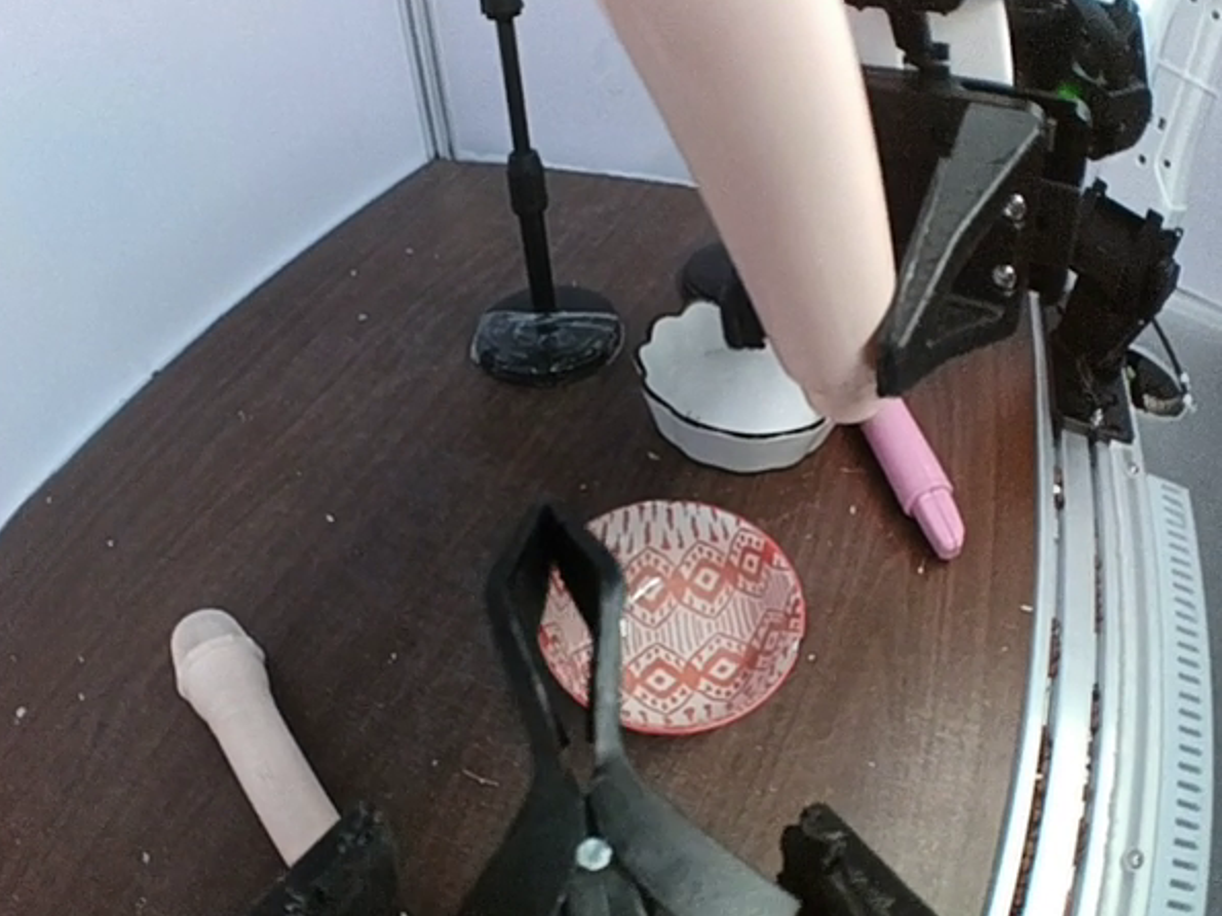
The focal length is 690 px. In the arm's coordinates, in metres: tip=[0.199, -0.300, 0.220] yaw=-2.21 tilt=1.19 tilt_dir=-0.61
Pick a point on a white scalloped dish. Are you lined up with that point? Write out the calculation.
White scalloped dish: pixel (726, 403)
Going straight down, the gripper lands at: (590, 843)
Offset right in the picture ≈ 0.068 m
Offset up in the picture ≈ 0.289 m
Picture right, in the arm's axes = (cos(yaw), sin(yaw)) = (cos(-2.21), sin(-2.21)) = (-0.597, -0.803)
Picture up, in the arm's axes = (-sin(yaw), cos(yaw)) = (0.803, -0.597)
Move = offset right × picture right + offset up × picture up = 0.068 × (-0.597, -0.803) + 0.289 × (0.803, -0.597) = (0.191, -0.227) m
New position = tip + move = (0.199, -0.300) + (0.191, -0.227) = (0.390, -0.527) m
Distance to move = √(0.191² + (-0.227)²) = 0.297 m
Lined up (within 0.02 m)? 0.297 ≥ 0.02, so no
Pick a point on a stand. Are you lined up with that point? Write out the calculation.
Stand: pixel (549, 335)
Going straight down, the gripper lands at: (590, 843)
Offset right in the picture ≈ -0.044 m
Offset up in the picture ≈ 0.389 m
Picture right, in the arm's axes = (cos(yaw), sin(yaw)) = (cos(-2.21), sin(-2.21)) = (-0.597, -0.803)
Picture up, in the arm's axes = (-sin(yaw), cos(yaw)) = (0.803, -0.597)
Move = offset right × picture right + offset up × picture up = -0.044 × (-0.597, -0.803) + 0.389 × (0.803, -0.597) = (0.339, -0.197) m
New position = tip + move = (0.199, -0.300) + (0.339, -0.197) = (0.538, -0.497) m
Distance to move = √(0.339² + (-0.197)²) = 0.392 m
Lined up (within 0.02 m)? 0.392 ≥ 0.02, so no
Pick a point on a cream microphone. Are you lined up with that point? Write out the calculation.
Cream microphone: pixel (216, 658)
Going straight down, the gripper lands at: (590, 843)
Offset right in the picture ≈ -0.195 m
Offset up in the picture ≈ 0.119 m
Picture right, in the arm's axes = (cos(yaw), sin(yaw)) = (cos(-2.21), sin(-2.21)) = (-0.597, -0.803)
Picture up, in the arm's axes = (-sin(yaw), cos(yaw)) = (0.803, -0.597)
Move = offset right × picture right + offset up × picture up = -0.195 × (-0.597, -0.803) + 0.119 × (0.803, -0.597) = (0.212, 0.086) m
New position = tip + move = (0.199, -0.300) + (0.212, 0.086) = (0.411, -0.214) m
Distance to move = √(0.212² + 0.086²) = 0.229 m
Lined up (within 0.02 m)? 0.229 ≥ 0.02, so no
